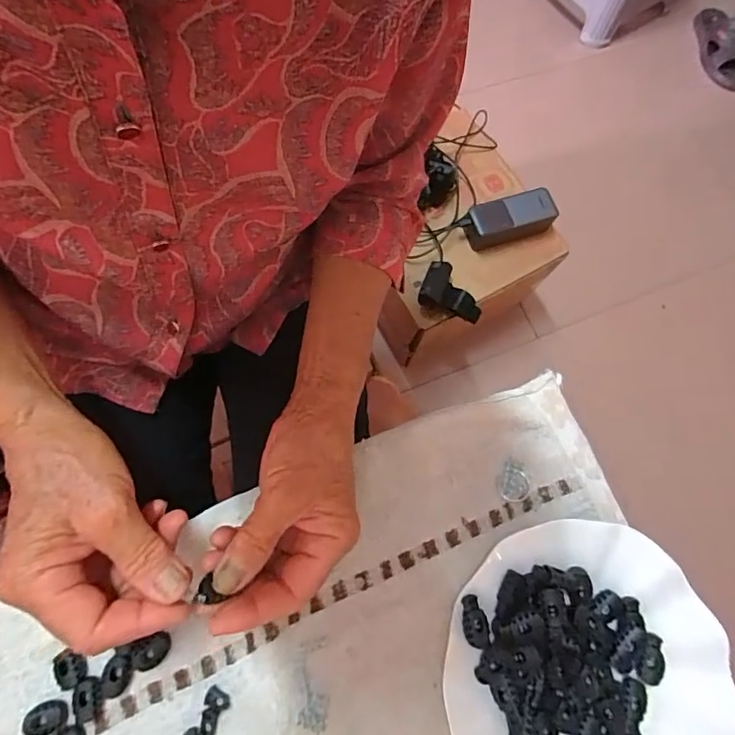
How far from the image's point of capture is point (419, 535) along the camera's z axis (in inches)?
14.55

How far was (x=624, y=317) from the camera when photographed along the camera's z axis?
5.628 ft

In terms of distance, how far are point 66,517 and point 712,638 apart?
39.8 cm

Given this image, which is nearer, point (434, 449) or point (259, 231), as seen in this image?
point (259, 231)

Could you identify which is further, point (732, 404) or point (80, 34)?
point (732, 404)

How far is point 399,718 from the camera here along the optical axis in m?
0.35

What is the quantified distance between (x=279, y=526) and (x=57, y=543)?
110 mm

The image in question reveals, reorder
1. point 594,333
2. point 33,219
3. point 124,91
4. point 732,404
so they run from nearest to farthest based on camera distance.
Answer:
point 124,91
point 33,219
point 732,404
point 594,333

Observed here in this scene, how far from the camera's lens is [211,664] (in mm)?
349

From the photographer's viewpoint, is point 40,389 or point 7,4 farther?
point 40,389

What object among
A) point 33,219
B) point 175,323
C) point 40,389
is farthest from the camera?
point 175,323

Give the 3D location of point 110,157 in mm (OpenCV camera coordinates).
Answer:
(-135, -112, 240)

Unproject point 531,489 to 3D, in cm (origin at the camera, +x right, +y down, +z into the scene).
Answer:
(12.3, 8.5, 37.7)

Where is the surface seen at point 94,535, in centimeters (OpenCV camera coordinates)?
(-13.9, 8.2, 26.4)

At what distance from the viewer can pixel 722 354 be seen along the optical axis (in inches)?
58.97

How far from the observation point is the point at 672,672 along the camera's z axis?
34.6cm

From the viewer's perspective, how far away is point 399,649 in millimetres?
357

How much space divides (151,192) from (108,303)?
11.1cm

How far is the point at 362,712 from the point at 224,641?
0.329ft

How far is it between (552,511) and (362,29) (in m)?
0.35

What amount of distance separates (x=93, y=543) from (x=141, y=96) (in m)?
0.22

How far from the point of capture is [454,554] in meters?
0.37

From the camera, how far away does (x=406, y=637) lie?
0.36 meters
